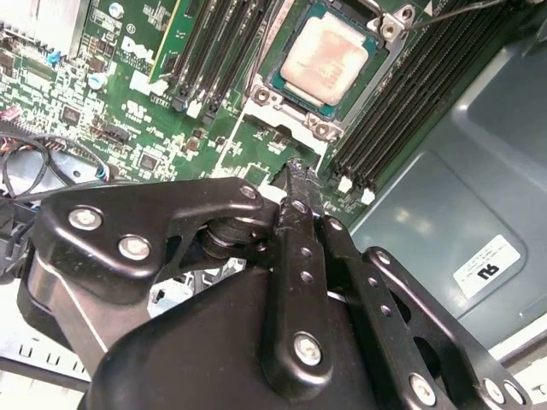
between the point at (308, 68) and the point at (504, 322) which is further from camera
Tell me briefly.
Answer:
The point at (308, 68) is more distant.
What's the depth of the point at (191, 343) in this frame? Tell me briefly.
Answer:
About 5.9 centimeters from the camera.
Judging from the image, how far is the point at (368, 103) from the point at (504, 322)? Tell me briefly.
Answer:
roughly 15.0 centimeters
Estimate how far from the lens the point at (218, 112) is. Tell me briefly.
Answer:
23.0 centimeters from the camera.
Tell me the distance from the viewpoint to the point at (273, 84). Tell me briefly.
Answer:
The point at (273, 84) sits about 21.3 centimeters away.
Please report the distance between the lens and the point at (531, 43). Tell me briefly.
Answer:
Around 19.4 centimeters.
